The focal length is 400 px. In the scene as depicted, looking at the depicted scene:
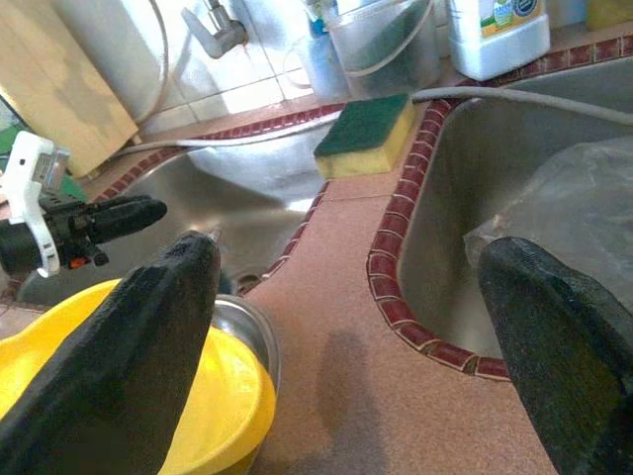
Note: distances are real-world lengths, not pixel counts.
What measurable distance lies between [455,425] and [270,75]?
549mm

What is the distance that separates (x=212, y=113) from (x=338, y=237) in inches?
19.33

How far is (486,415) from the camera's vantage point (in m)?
0.156

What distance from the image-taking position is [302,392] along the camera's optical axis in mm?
199

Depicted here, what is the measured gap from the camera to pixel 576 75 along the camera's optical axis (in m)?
0.362

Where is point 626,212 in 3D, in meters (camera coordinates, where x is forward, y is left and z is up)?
(0.330, -0.259, 0.016)

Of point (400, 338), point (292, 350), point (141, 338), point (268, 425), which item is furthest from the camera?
point (292, 350)

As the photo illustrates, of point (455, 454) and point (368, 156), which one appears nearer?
point (455, 454)

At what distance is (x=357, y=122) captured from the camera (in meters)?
0.365

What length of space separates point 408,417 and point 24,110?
66.1 cm

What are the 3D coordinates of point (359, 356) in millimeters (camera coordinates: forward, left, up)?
(202, -22, -63)

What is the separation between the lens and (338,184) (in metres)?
0.345

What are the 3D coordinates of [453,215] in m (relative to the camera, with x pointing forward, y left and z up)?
(0.383, -0.132, 0.016)

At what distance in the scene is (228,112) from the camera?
2.195 feet

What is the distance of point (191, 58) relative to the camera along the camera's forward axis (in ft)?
2.053

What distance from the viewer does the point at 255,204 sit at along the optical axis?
25.92 inches

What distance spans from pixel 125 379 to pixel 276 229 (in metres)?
0.581

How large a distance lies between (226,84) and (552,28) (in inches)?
17.68

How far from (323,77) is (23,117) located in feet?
1.432

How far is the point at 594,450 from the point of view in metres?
0.063

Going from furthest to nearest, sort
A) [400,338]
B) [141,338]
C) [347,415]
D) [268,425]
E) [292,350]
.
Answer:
[292,350], [400,338], [347,415], [268,425], [141,338]

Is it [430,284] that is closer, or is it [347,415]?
[347,415]

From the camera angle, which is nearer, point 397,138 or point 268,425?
point 268,425
